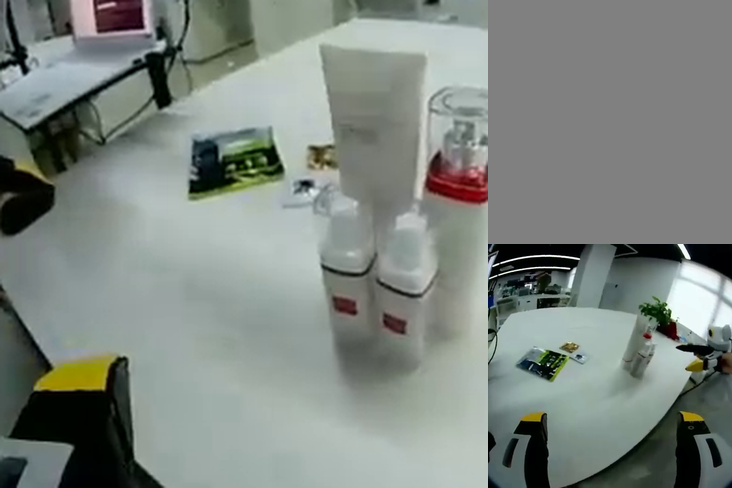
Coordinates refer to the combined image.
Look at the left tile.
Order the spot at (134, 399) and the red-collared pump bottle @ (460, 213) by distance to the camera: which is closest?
the red-collared pump bottle @ (460, 213)
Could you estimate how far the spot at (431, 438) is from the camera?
201mm
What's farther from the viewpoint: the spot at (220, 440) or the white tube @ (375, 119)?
the spot at (220, 440)
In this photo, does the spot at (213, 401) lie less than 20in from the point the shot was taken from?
yep
